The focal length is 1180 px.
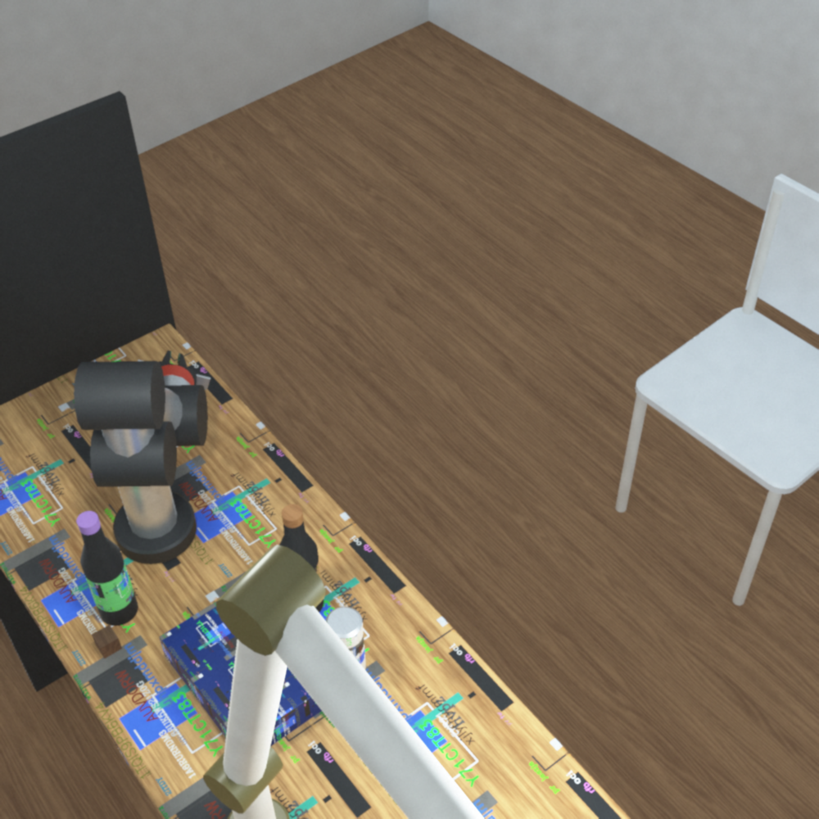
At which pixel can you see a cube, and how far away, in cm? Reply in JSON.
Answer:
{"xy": [106, 641], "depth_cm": 176.6}

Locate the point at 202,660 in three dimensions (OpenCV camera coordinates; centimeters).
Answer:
(-30.1, 36.5, 171.1)

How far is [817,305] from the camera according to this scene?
269.8cm

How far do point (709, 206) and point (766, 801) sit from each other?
2066 millimetres

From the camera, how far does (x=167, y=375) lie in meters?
1.954

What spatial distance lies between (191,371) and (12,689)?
113.5 cm

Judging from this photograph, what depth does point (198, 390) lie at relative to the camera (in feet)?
6.179

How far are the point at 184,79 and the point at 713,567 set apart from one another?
247.6 centimetres

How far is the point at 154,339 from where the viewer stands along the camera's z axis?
2.253m

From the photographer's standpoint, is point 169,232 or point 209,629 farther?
point 169,232

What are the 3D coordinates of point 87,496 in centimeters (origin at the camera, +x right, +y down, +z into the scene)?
(-54.7, 14.8, 199.4)

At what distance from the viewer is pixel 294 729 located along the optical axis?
66.70 inches

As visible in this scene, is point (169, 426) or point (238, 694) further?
point (169, 426)

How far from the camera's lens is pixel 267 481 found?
2.011 meters

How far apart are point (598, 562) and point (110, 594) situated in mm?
1498

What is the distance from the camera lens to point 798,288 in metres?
2.717

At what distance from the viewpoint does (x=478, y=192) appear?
3.972 m

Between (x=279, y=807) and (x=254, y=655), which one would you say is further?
(x=279, y=807)
